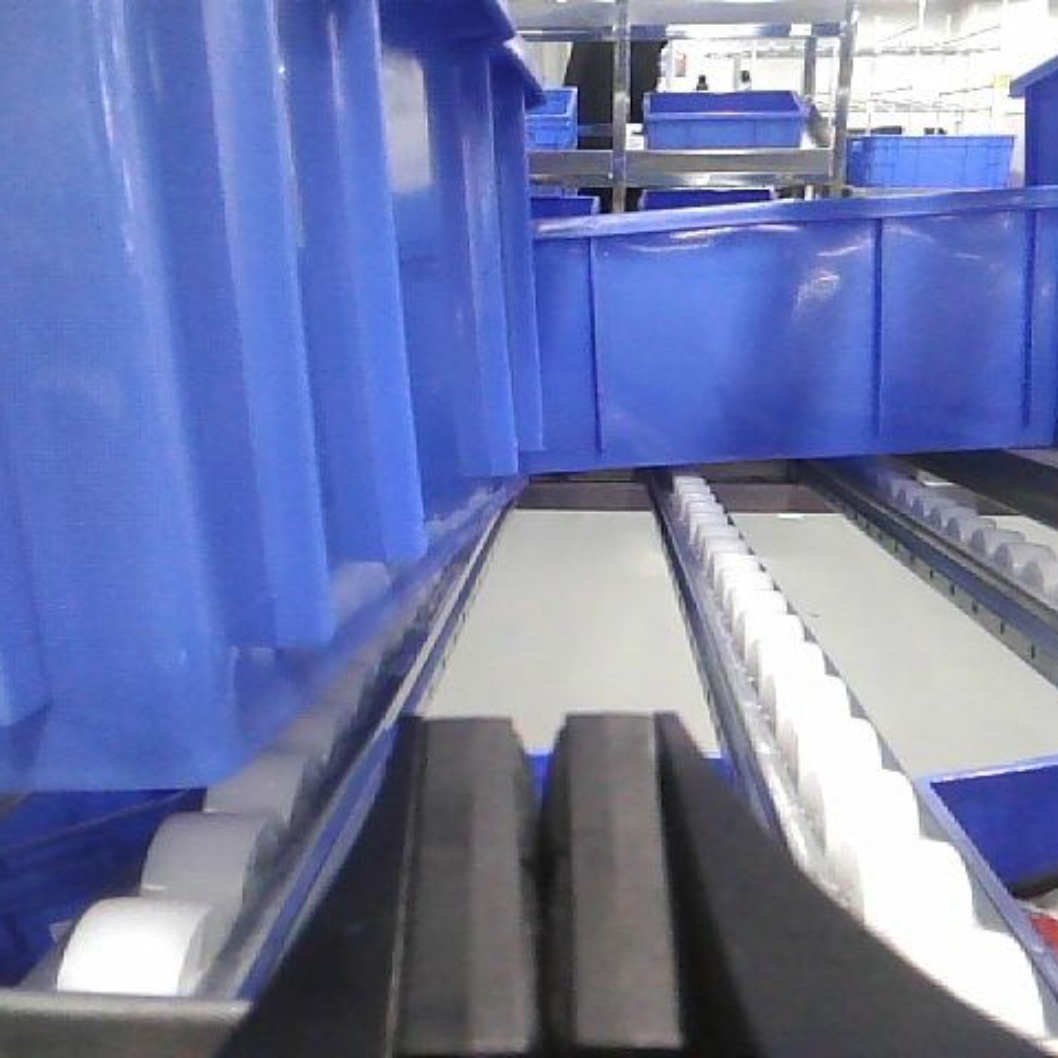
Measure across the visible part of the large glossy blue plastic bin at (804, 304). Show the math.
Physical span ≈ 17.3 cm
Edges: (799, 200), (813, 456)
Span in pixels = √((813 − 799)² + (456 − 200)²) = 256 px
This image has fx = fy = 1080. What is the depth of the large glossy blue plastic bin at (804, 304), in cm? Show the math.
Distance from the camera = focal length × physical span ÷ span in pixels = 1080 × 17.3 ÷ 256 = 73.0 cm
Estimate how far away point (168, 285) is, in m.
0.195
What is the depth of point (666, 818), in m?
0.088
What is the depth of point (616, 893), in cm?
7.9
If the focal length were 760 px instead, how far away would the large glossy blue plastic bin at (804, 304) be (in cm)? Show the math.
Distance from the camera = focal length × physical span ÷ span in pixels = 760 × 17.3 ÷ 256 = 51.4 cm
